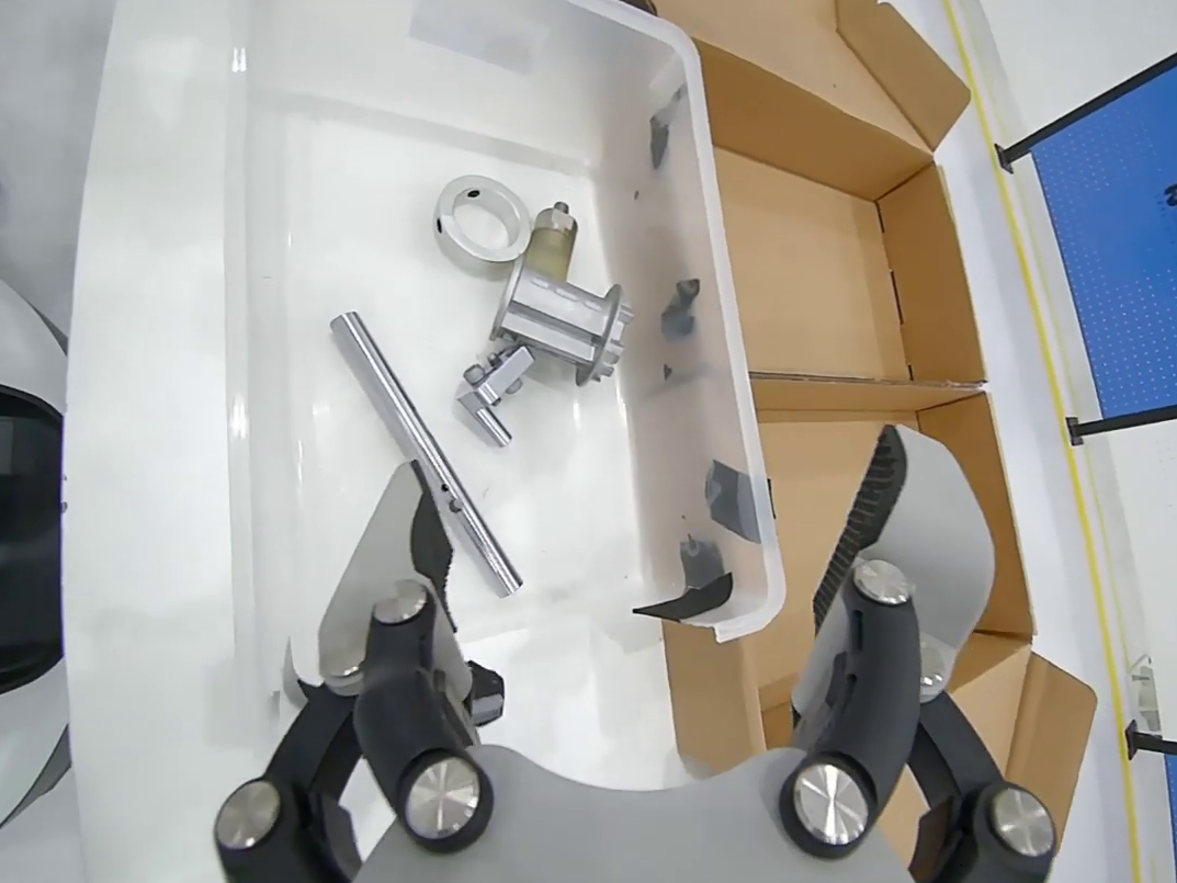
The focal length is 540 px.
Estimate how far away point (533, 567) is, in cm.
27.5
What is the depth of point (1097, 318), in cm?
238.6
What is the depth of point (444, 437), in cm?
26.2
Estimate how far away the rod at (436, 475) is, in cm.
24.5
